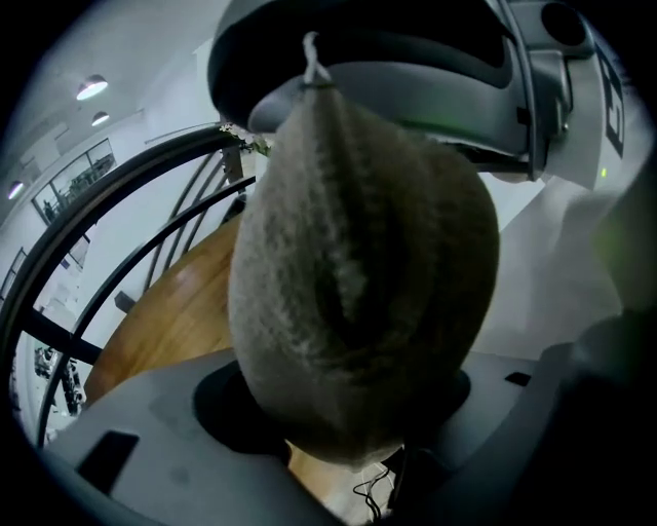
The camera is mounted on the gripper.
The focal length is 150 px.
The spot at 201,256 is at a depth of 378 mm.
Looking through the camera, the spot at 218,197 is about 486 mm away.
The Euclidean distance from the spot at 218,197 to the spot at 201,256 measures 255 mm.
